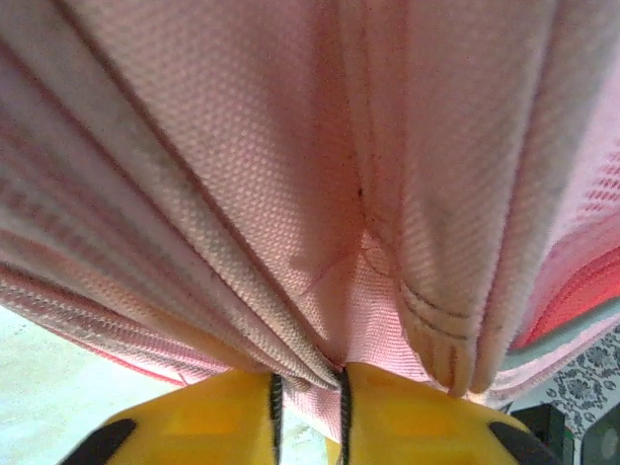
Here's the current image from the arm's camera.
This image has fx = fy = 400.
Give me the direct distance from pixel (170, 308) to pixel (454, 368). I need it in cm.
About 5.4cm.

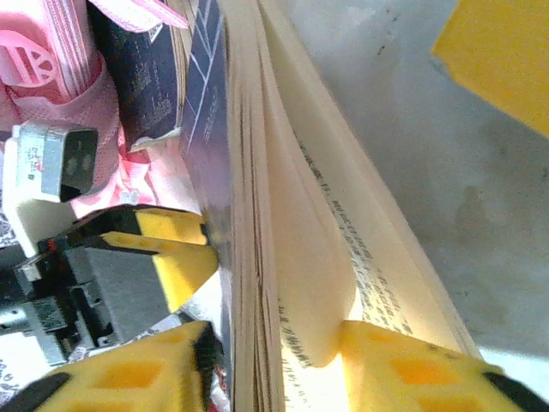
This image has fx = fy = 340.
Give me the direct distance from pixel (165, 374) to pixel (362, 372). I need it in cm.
About 4.0cm.

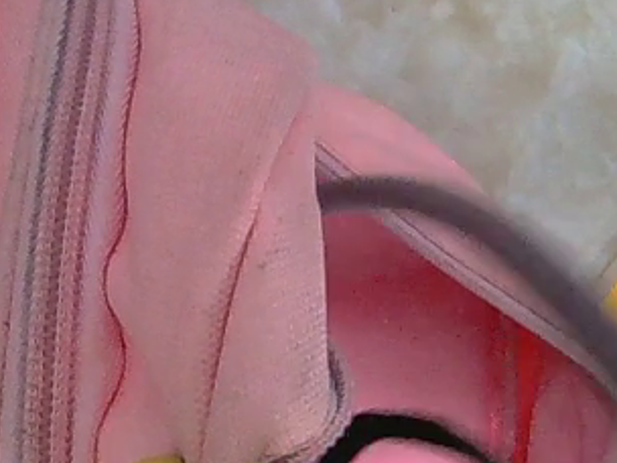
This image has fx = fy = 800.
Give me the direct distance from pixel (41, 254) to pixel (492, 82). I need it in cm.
About 48.3cm.

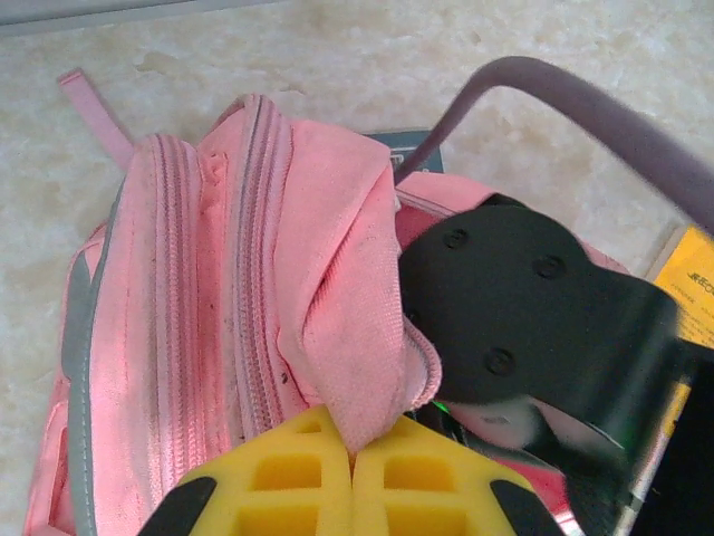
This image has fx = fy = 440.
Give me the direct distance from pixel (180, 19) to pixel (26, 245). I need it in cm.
About 29.8cm.

